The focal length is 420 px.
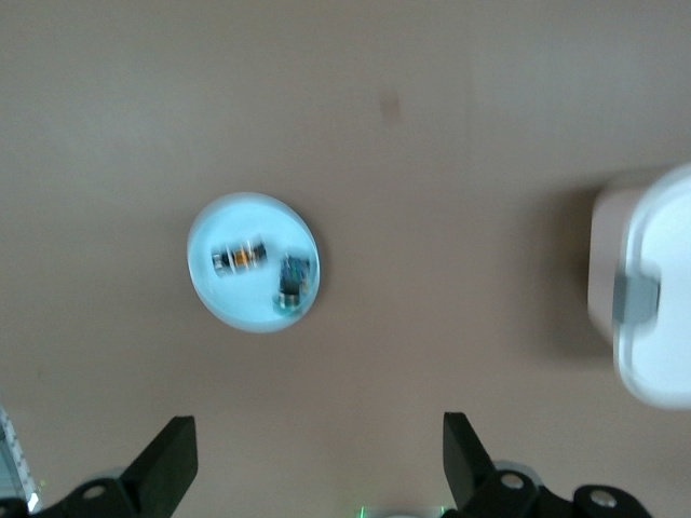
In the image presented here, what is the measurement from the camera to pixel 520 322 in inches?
22.64

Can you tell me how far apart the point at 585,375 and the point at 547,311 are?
0.114 m

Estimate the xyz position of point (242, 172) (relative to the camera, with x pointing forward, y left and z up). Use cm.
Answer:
(55.7, 14.2, 12.2)

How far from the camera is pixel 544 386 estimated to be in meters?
0.597

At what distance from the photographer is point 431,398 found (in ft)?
2.038

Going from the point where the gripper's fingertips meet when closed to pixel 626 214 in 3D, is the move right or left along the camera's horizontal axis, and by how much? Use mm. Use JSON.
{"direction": "right", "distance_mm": 285}

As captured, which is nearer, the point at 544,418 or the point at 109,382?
the point at 544,418

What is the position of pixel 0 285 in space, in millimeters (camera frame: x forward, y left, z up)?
(641, 538, -34)

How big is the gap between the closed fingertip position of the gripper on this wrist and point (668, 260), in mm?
399

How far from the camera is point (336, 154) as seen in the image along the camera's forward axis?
0.538 m

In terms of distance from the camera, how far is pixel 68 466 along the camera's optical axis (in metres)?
0.730

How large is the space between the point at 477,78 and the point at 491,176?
0.118 metres

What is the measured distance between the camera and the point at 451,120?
0.513 metres

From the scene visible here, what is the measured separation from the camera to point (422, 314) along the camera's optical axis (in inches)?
23.09

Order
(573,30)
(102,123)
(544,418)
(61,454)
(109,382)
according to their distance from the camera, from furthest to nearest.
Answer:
(61,454) → (109,382) → (544,418) → (102,123) → (573,30)

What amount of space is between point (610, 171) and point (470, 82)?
0.205 meters

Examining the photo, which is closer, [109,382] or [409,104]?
[409,104]

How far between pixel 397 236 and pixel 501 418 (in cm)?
31.6

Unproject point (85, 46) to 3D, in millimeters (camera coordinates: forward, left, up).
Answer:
(534, 339, 279)

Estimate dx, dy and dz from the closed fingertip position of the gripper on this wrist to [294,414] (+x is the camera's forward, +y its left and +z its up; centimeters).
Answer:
(48.9, 7.5, -17.5)

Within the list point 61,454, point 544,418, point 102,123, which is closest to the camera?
point 102,123

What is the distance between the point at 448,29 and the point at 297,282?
1.177ft

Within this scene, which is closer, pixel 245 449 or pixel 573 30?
pixel 573 30

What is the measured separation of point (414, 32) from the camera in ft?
1.610

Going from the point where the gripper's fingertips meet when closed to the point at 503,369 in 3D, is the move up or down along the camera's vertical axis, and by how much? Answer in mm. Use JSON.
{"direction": "down", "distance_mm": 89}

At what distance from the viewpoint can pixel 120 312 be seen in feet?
2.084

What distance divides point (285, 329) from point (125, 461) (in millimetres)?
393
